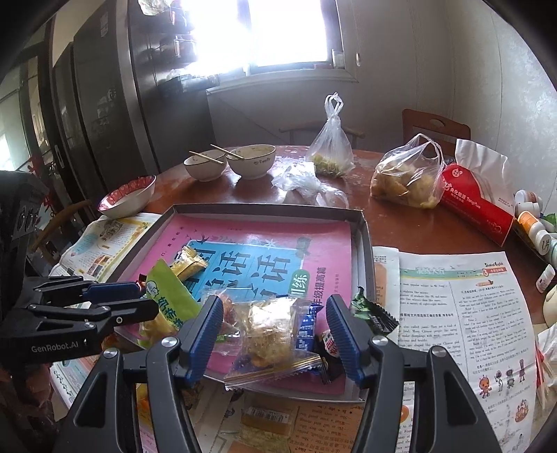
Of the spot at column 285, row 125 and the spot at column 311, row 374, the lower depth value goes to the spot at column 311, row 374.
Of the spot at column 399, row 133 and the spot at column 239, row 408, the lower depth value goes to the spot at column 239, row 408.
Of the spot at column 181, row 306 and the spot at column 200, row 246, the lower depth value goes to the spot at column 181, row 306.
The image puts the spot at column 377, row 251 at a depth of 10.0 inches.
